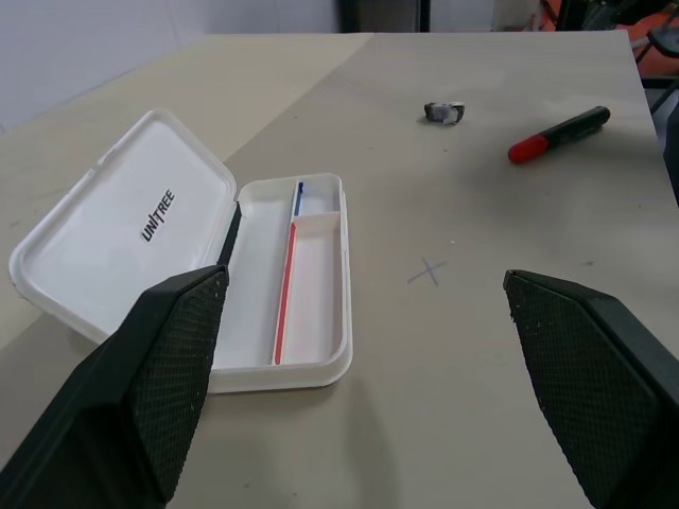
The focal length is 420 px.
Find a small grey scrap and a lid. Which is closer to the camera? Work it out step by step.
Small grey scrap: at (447, 113), depth ≈ 41.9 cm
Lid: at (144, 220), depth ≈ 23.0 cm
Comparison: 23.0 < 41.9
Answer: lid
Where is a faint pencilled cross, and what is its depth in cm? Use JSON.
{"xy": [430, 269], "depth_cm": 26.6}
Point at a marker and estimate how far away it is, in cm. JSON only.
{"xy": [586, 124], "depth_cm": 37.2}
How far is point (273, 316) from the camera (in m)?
0.249
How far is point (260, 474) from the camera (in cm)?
17.7
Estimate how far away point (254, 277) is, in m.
0.277
